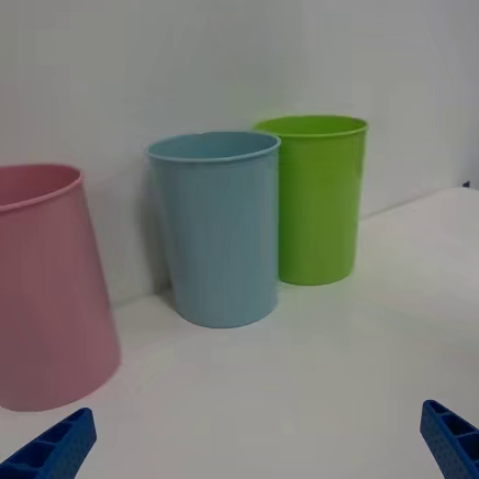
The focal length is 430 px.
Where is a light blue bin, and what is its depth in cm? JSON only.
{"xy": [218, 229], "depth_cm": 49.8}
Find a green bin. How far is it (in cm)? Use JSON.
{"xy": [318, 200], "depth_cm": 58.3}
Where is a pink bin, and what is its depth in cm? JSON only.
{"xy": [49, 293], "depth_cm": 40.4}
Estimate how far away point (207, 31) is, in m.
0.546
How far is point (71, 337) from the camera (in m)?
0.437
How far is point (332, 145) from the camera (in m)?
0.545
